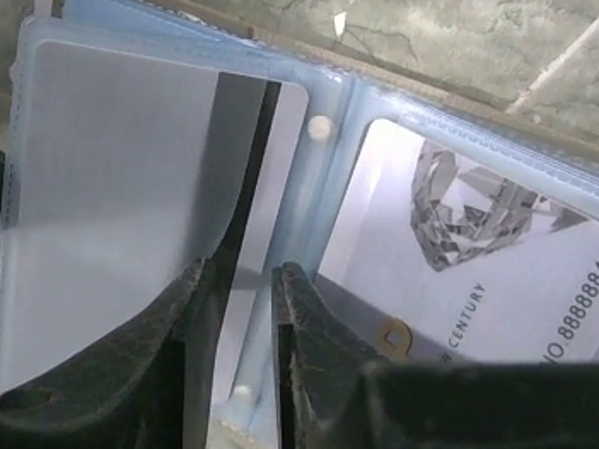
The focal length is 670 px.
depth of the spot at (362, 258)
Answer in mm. 136 mm
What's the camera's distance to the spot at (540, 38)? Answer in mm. 120 mm
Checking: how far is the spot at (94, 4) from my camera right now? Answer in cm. 15.2 cm
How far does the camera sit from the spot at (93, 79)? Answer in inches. 4.9 in
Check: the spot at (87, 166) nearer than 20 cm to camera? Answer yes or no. Yes
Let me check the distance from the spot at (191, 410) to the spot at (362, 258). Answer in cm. 4.7 cm
